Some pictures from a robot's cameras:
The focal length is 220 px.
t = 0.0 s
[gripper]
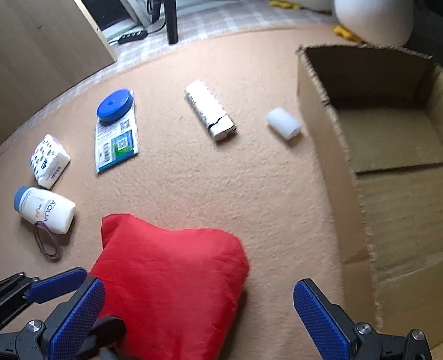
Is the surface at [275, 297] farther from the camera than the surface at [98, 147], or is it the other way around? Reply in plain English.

That's the surface at [98, 147].

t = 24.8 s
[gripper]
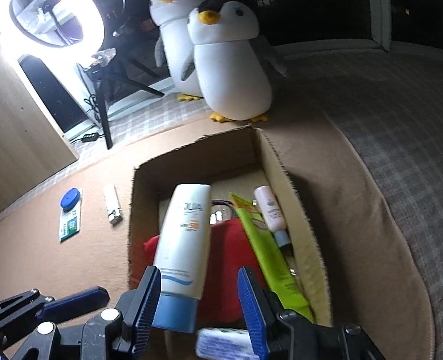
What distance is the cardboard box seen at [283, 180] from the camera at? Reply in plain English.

About 0.225 m.

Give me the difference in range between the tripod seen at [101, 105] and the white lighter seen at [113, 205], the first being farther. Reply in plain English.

0.093 m behind.

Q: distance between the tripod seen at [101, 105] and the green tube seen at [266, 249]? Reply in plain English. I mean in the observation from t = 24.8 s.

About 0.449 m, straight-line.

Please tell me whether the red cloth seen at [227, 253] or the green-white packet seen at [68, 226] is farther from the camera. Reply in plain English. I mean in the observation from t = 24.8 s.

Probably the green-white packet.

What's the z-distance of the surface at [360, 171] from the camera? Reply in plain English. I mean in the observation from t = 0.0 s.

0.162 m or so.

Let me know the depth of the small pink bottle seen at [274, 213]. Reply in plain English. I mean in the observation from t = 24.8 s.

It's 0.238 m away.

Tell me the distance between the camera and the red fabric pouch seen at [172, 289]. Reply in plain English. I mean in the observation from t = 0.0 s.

About 0.121 m.

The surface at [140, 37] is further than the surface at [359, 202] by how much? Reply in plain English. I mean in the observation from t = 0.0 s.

Something like 0.250 m.

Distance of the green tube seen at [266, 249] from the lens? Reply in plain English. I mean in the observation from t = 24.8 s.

0.202 m.

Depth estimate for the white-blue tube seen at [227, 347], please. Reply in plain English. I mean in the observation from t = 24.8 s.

Estimated at 0.136 m.

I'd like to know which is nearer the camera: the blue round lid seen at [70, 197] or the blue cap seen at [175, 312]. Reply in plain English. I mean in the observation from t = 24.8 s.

That's the blue cap.

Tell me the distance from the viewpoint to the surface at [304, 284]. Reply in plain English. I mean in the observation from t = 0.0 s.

Its depth is about 0.096 m.

